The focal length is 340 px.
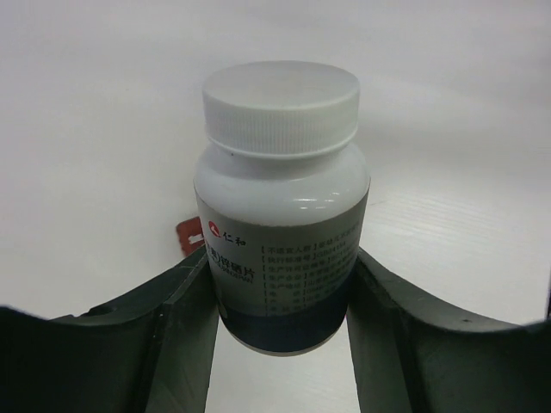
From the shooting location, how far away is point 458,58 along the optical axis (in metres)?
0.368

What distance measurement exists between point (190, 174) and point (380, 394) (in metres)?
0.301

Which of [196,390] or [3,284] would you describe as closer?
[196,390]

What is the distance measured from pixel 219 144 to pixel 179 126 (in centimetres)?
31.3

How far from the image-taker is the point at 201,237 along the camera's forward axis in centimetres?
31.1

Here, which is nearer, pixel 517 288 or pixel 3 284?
pixel 517 288

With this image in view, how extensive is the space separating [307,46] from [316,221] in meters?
0.356

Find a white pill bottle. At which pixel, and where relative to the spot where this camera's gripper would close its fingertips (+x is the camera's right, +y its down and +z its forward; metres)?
(280, 215), offset (-0.001, -0.017, -0.072)

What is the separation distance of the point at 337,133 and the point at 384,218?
27.2cm

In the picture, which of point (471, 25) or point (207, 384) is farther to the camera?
point (471, 25)

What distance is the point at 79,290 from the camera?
32.7cm

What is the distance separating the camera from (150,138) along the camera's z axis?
0.363 m

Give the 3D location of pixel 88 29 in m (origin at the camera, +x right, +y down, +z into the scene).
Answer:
(-0.232, -0.215, 0.402)

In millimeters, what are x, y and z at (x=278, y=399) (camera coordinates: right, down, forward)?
(-1, 170, 294)

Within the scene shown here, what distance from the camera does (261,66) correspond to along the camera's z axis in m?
0.091

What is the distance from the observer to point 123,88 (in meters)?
0.380

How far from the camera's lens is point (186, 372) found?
92 mm

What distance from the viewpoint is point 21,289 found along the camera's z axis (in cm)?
33.0
